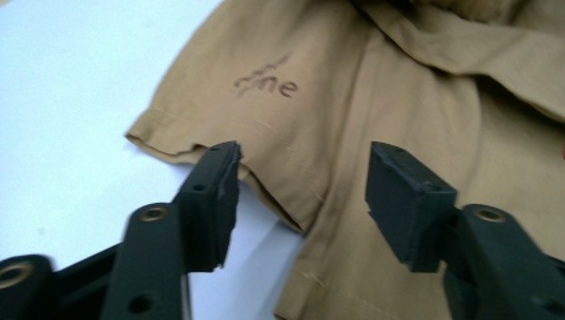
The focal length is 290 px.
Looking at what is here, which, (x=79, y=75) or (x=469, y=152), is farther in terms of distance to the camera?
(x=79, y=75)

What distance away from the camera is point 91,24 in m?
0.224

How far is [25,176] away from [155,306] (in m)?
0.166

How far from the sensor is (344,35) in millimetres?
166

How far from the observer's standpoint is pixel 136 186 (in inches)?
5.88

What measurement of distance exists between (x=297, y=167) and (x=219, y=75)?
73 mm

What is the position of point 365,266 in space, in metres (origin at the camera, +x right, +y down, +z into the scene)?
(0.030, 0.038, 0.103)

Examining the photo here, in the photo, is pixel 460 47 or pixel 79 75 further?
pixel 79 75

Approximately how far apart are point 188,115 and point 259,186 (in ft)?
0.190

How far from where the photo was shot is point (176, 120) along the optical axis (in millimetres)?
143

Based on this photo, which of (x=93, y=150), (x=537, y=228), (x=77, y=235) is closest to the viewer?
(x=537, y=228)

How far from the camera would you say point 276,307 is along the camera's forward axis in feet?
0.349

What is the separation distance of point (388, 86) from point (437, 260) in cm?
10.3

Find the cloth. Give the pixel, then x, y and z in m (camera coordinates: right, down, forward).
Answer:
[267,84], at (-0.007, -0.035, 0.135)

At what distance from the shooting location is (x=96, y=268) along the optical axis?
0.063m

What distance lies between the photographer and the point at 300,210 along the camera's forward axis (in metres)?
0.111

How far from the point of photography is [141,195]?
0.480ft

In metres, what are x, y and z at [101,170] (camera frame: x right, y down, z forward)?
(-0.098, 0.005, 0.157)

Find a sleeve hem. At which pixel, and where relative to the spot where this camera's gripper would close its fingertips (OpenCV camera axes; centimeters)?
[200, 143], offset (-4.5, -0.9, 1.4)
